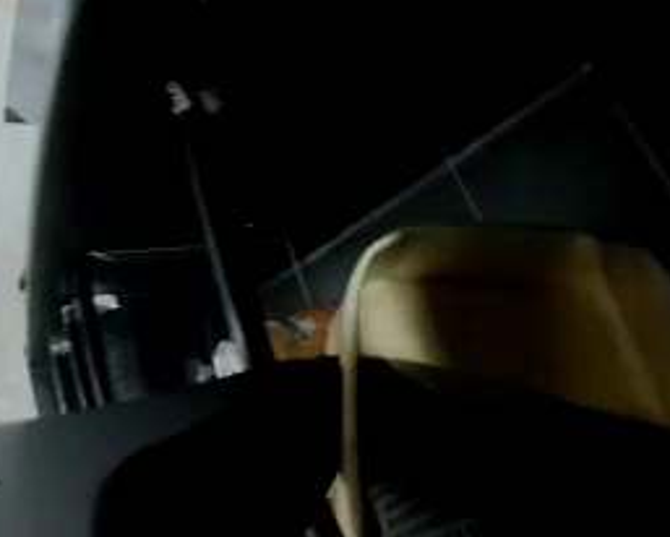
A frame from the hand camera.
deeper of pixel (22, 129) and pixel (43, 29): pixel (22, 129)
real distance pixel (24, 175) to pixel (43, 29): 37.7 cm
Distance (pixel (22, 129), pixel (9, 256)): 33.0 cm
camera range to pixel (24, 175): 82.2 cm
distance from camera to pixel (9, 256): 77.8 cm
